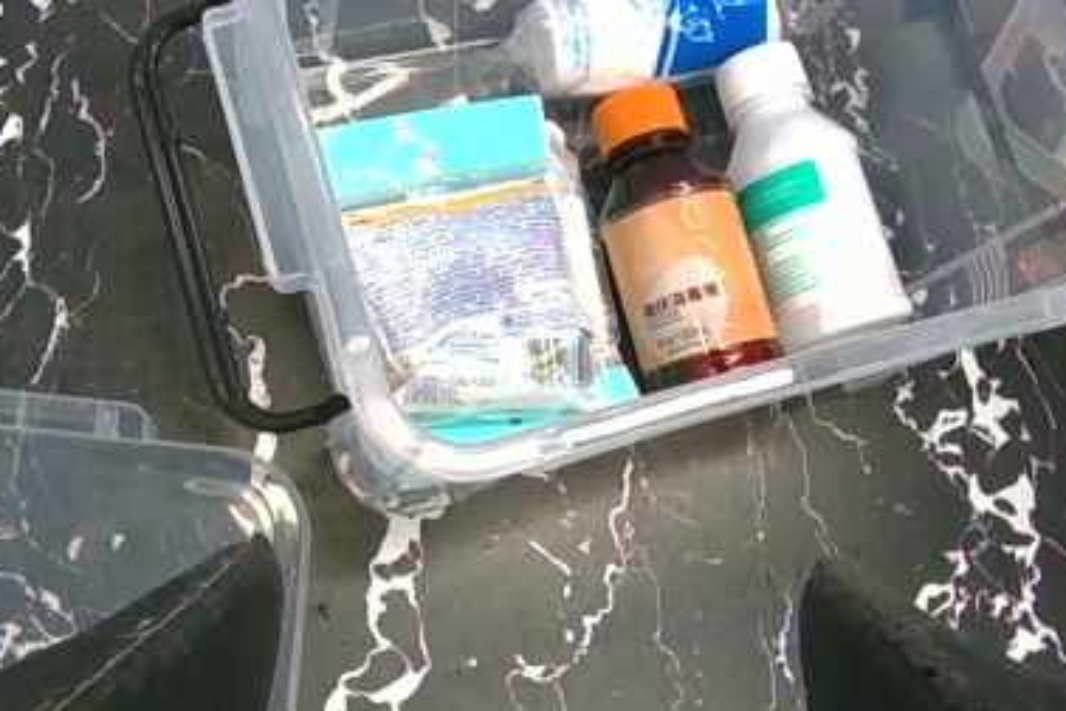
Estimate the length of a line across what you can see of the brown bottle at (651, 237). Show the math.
Real size ≈ 4.3 cm
Edge pixels: (604, 252), (736, 213)
Apparent size = √((736 − 604)² + (252 − 213)²) = 138 px
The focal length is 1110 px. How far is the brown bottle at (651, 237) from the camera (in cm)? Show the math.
Distance = focal length × real size / apparent size = 1110 × 4.3 / 138 = 34.6 cm
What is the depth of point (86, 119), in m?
0.342
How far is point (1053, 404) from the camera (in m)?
0.410
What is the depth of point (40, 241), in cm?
33.2
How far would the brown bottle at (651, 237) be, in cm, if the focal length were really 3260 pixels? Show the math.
Distance = focal length × real size / apparent size = 3260 × 4.3 / 138 = 101.6 cm
